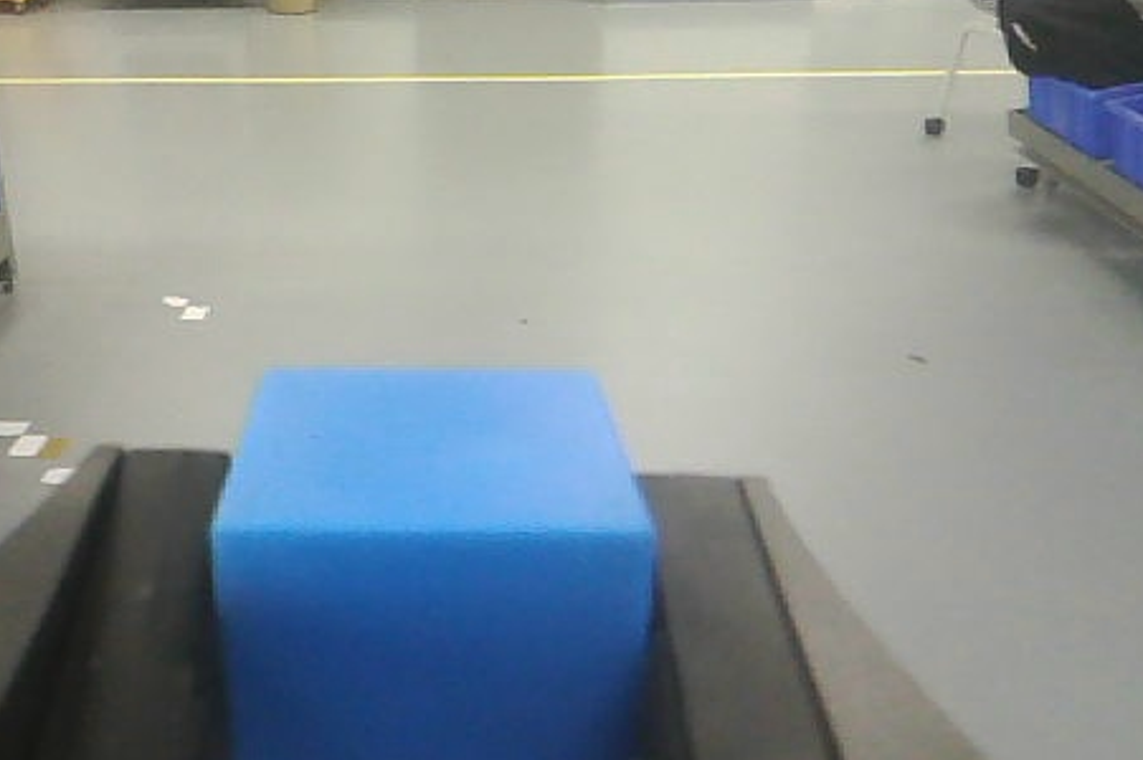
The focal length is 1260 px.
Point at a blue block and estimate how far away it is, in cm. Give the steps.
Location: (434, 540)
Opposite edges: (224, 629), (647, 629)
Span in pixels = 647 - 224 = 423 px
Real span ≈ 3.1 cm
Distance = focal length × real span / span in pixels = 1260 × 3.1 / 423 = 9.2 cm
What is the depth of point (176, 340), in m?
2.44
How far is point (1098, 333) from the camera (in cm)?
230.5
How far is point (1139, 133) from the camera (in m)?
2.49
